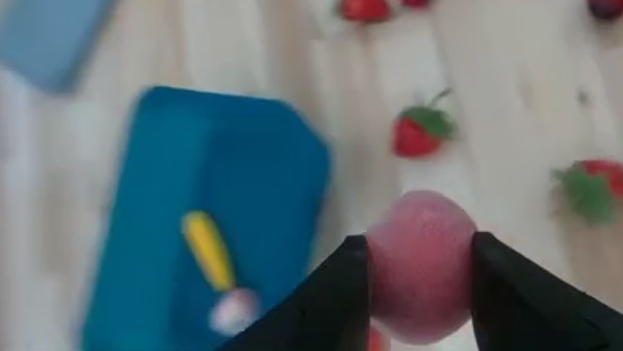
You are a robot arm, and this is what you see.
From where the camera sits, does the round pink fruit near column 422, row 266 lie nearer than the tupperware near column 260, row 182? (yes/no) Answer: Yes.
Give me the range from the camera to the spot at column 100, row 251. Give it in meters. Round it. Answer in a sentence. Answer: In this image, the depth of the spot at column 100, row 251 is roughly 0.35 m.
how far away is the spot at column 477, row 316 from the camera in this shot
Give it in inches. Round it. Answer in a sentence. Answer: From the lens, the spot at column 477, row 316 is about 4 in away.
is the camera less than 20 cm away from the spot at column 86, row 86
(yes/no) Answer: No.
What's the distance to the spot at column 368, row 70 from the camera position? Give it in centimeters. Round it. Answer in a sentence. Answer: The estimated depth of the spot at column 368, row 70 from the camera is 34 cm.
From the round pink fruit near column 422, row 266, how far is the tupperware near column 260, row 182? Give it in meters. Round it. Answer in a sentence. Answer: The tupperware near column 260, row 182 lies at a distance from the round pink fruit near column 422, row 266 of about 0.28 m.
